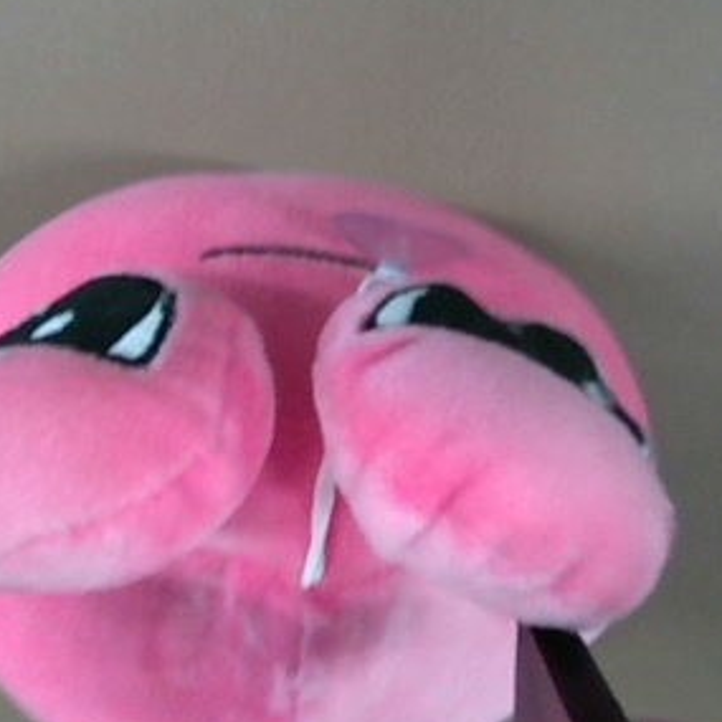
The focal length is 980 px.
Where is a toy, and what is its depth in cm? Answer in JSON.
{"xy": [239, 467], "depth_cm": 13.3}
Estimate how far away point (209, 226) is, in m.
0.207
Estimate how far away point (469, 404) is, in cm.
12.7
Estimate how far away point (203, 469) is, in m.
0.127
